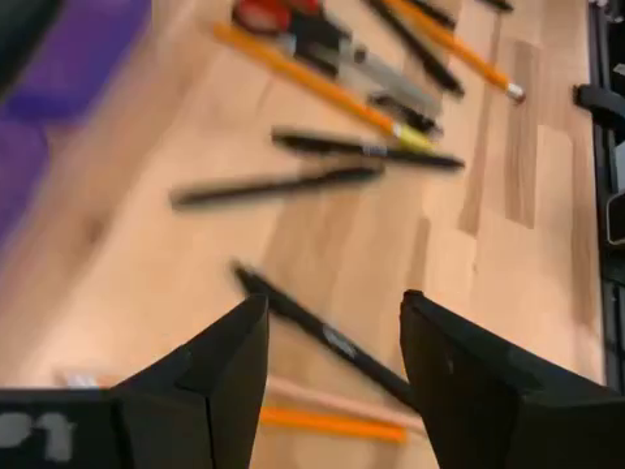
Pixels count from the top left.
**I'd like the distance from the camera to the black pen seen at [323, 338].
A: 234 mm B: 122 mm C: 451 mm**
A

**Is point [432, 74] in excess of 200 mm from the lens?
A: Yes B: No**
A

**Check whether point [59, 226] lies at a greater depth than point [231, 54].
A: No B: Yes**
A

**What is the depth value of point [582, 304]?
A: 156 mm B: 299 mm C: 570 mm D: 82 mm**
B

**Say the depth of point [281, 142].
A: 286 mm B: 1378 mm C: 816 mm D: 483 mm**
A

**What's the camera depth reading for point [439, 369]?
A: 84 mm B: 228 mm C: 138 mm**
A

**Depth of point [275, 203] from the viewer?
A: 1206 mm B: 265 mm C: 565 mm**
B

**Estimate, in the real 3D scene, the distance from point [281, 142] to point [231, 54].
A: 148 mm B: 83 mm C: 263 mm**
B

